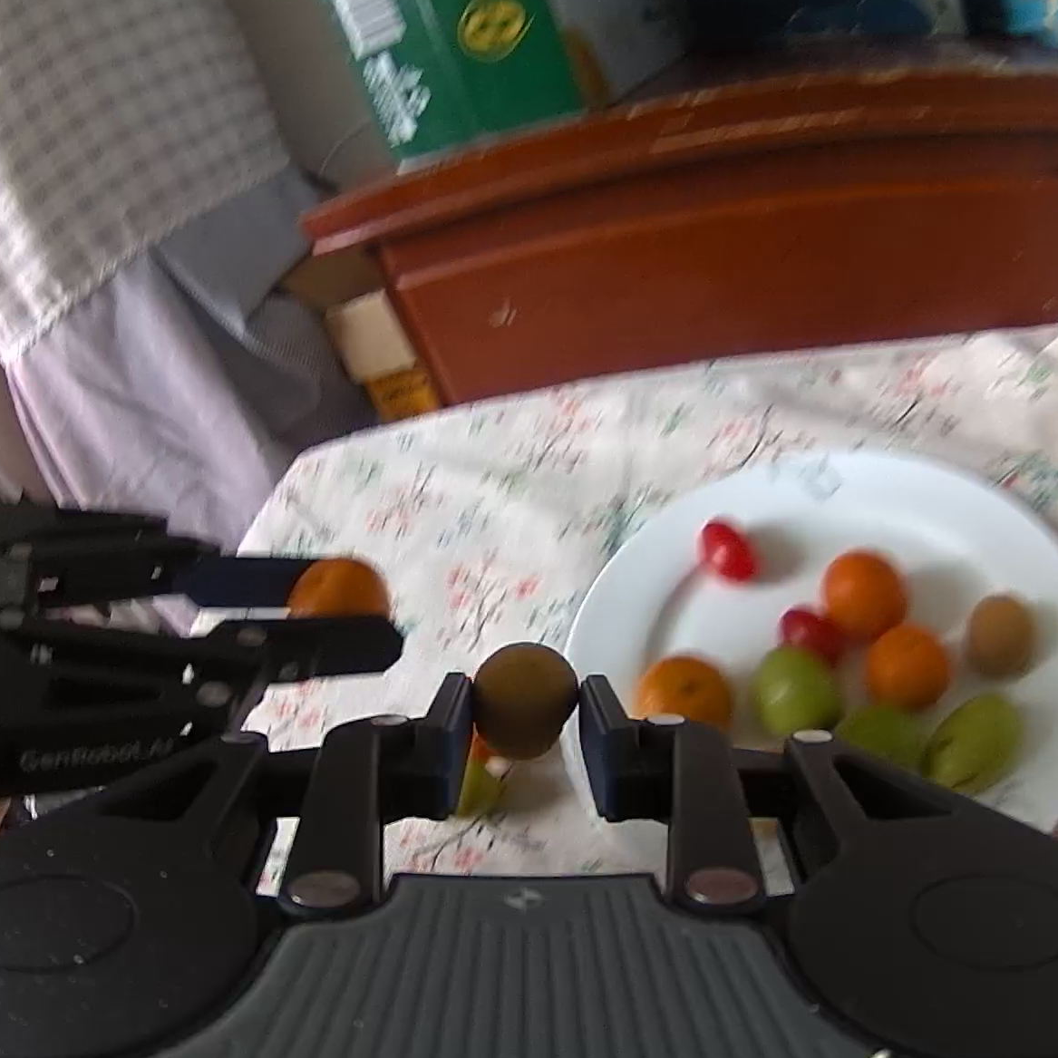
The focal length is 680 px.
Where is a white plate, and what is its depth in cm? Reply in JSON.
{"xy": [930, 502], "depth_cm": 24.5}
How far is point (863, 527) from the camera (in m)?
0.257
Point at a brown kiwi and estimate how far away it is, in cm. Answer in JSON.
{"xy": [527, 709], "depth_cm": 13.7}
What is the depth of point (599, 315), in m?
0.363
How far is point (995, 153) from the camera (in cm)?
22.7
